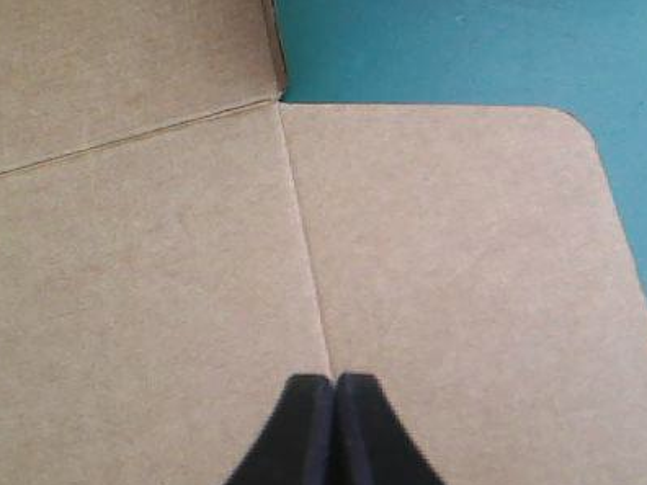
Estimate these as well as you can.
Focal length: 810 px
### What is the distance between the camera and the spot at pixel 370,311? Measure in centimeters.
I'd say 24.2 cm.

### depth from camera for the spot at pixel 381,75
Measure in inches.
Around 10.8 in.

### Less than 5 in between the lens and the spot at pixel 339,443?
Yes

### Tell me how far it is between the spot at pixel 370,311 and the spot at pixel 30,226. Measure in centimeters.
I'd say 12.1 cm.

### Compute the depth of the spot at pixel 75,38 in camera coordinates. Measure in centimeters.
About 28.9 cm.

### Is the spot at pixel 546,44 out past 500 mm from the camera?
No

